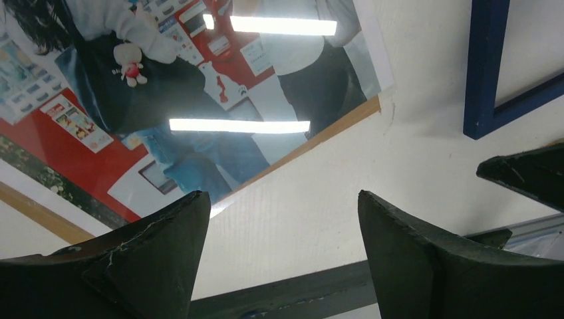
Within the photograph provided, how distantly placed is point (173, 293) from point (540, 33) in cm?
42.1

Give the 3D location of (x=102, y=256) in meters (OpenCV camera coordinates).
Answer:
(-0.042, 0.022, 0.066)

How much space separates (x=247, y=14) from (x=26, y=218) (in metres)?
0.244

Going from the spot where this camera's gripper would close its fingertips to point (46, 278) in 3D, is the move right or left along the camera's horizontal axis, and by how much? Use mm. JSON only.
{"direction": "left", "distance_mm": 39}

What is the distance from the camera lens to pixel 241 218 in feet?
1.006

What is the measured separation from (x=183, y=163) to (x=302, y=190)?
0.129m

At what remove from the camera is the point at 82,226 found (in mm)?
254

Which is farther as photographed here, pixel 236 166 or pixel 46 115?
pixel 236 166

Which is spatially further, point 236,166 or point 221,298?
point 221,298

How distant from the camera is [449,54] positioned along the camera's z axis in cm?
28.3

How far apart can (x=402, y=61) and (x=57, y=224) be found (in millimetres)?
346

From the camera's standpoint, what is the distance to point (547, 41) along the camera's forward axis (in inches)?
12.24

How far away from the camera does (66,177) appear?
22.8 centimetres

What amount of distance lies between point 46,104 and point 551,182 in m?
0.364

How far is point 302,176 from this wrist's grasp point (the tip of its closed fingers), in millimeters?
155

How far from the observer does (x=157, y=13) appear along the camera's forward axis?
192 millimetres

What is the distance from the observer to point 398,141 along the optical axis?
0.321m

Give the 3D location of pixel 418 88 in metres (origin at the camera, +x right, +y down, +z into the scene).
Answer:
(0.141, -0.077, 0.292)

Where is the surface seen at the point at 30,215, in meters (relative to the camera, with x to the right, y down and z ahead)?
(-0.208, 0.044, 0.235)

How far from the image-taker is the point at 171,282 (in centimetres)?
10.1

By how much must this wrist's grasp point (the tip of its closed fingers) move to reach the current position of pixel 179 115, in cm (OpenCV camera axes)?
(-8.1, -5.6, 8.1)

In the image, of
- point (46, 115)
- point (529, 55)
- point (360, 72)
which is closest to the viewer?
point (46, 115)

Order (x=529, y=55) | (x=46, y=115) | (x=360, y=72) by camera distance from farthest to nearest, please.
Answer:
1. (x=529, y=55)
2. (x=360, y=72)
3. (x=46, y=115)

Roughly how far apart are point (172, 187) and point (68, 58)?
125 millimetres

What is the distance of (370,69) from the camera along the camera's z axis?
10.35 inches

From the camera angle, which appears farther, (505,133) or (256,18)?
(505,133)

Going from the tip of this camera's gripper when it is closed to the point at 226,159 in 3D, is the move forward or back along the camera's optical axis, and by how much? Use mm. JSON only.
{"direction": "forward", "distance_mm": 114}
